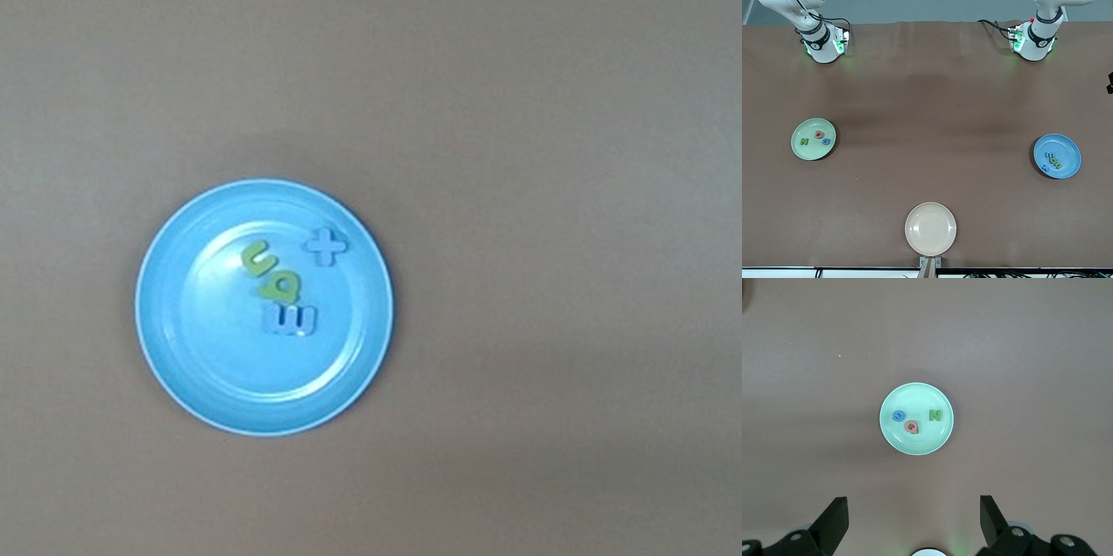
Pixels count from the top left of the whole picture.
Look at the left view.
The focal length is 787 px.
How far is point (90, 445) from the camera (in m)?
0.655
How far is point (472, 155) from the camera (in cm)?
61.4
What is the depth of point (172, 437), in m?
0.652
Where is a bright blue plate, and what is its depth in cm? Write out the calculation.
Location: (212, 334)
Opposite edges: (133, 307), (393, 307)
Span in pixels = 393 − 133 = 260 px
Physical span ≈ 20.2 cm
Distance = focal length × physical span ÷ span in pixels = 787 × 20.2 ÷ 260 = 61.1 cm
